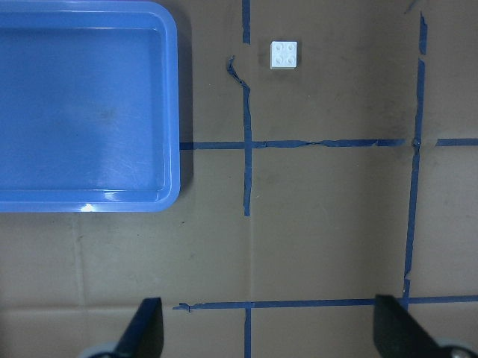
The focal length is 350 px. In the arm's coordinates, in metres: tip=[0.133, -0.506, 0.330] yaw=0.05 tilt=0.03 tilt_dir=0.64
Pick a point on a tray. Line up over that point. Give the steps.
Tray: pixel (90, 126)
Spot straight below the gripper: (244, 197)
Offset right in the image: about -0.207 m
Offset up in the image: about 0.103 m
Image right, in the arm's axes = (cos(yaw), sin(yaw)) = (cos(0.05), sin(0.05)) = (0.999, 0.050)
Image up, in the arm's axes = (-sin(yaw), cos(yaw)) = (-0.050, 0.999)
Move = offset right * image right + offset up * image up = -0.207 * (0.999, 0.050) + 0.103 * (-0.050, 0.999) = (-0.212, 0.093) m
New position = tip + move = (0.133, -0.506) + (-0.212, 0.093) = (-0.079, -0.413) m
Length of the move = sqrt((-0.212)^2 + 0.093^2) = 0.232 m
Already lined up (within 0.02 m)? 0.232 >= 0.02, so no
